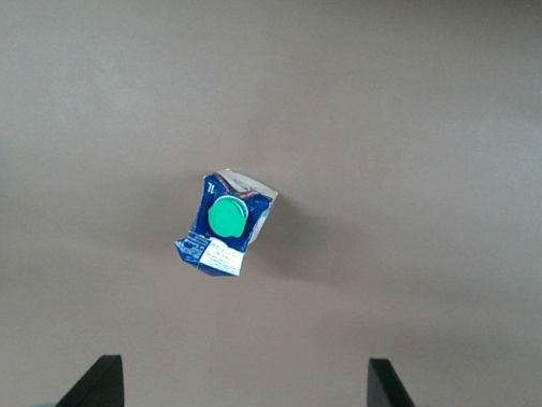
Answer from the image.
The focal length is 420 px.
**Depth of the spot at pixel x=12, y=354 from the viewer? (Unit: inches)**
Roughly 22.8 inches.

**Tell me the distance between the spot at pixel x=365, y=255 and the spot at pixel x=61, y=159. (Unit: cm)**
Roughly 41.9 centimetres.

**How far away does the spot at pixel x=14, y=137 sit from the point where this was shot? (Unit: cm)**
Roughly 55.1 centimetres.

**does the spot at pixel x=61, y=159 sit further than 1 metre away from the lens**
No.

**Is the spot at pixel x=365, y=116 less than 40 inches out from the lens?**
Yes.

